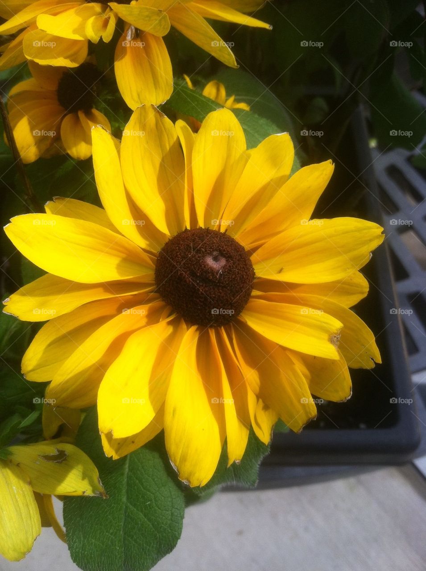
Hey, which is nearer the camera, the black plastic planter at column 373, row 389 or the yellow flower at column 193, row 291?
The yellow flower.

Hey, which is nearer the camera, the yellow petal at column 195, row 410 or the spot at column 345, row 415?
The yellow petal at column 195, row 410.

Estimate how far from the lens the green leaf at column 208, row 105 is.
24.1 centimeters.

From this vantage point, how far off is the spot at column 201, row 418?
21.3 centimeters.

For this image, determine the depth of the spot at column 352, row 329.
22.7 centimeters.

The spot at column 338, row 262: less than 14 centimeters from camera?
No.

